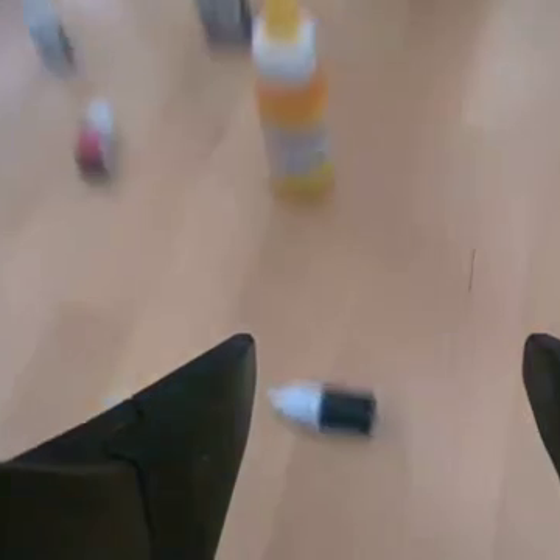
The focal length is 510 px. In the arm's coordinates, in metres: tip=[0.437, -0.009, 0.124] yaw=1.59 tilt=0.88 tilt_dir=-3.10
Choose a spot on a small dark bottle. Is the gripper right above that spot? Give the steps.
Small dark bottle: at (327, 408)
Going straight down, the gripper lands at: (364, 468)
Error right in the picture: about -0.017 m
Error up in the picture: about 0.022 m
Picture right, in the arm's axes = (cos(yaw), sin(yaw)) = (cos(1.59), sin(1.59)) = (-0.019, 1.000)
Picture up, in the arm's axes = (-sin(yaw), cos(yaw)) = (-1.000, -0.019)
Move = error right * picture right + error up * picture up = -0.017 * (-0.019, 1.000) + 0.022 * (-1.000, -0.019) = (-0.022, -0.017) m
Target = tip + move = (0.437, -0.009) + (-0.022, -0.017) = (0.415, -0.026) m
Length of the move = sqrt((-0.022)^2 + (-0.017)^2) = 0.028 m
Lined up (within 0.02 m)? 0.028 >= 0.02, so no
